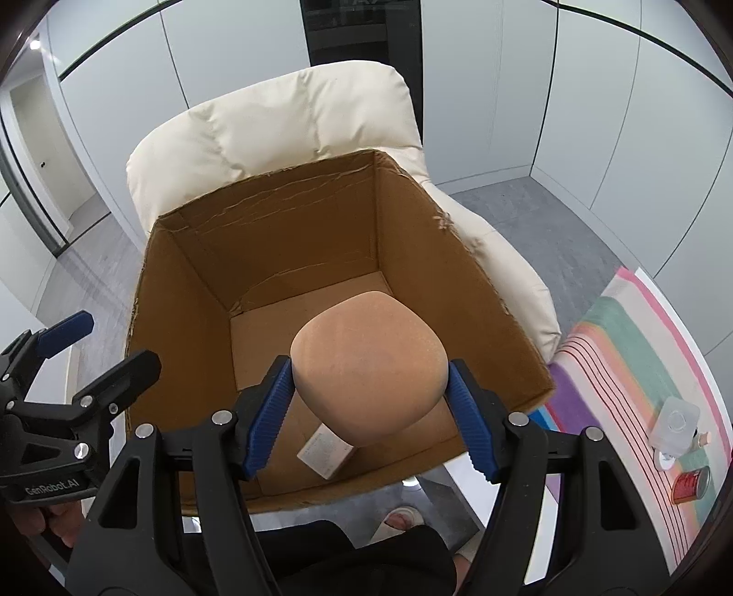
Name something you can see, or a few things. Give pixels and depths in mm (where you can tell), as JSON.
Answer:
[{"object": "striped cloth", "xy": [642, 348]}, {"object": "cream padded chair", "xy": [274, 119], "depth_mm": 384}, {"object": "small white box", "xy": [325, 451], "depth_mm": 254}, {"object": "clear plastic container", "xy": [674, 421]}, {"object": "open cardboard carton", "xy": [274, 176], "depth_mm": 280}, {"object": "red can", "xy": [691, 477]}]

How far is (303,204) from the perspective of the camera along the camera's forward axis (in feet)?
1.068

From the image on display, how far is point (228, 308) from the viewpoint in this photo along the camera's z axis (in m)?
0.408

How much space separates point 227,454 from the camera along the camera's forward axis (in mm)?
61

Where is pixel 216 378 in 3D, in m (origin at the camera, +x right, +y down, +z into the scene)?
(-0.186, 0.112, 0.301)

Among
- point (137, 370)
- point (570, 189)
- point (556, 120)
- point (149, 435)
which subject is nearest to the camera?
point (149, 435)

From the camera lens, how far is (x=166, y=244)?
0.260 meters

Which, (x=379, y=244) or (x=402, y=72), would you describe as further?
(x=402, y=72)

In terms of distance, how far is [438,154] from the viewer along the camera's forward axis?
3.414 feet

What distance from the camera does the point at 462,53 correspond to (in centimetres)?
70.4

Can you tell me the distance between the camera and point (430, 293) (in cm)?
28.6

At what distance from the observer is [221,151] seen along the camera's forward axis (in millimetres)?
379

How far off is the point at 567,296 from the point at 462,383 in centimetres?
105.0

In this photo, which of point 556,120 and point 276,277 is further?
point 556,120

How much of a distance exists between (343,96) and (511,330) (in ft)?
1.408

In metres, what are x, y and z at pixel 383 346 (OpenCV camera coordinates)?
(0.006, 0.023, 0.112)

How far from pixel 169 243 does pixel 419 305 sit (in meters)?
0.308

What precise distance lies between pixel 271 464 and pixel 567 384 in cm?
38.6
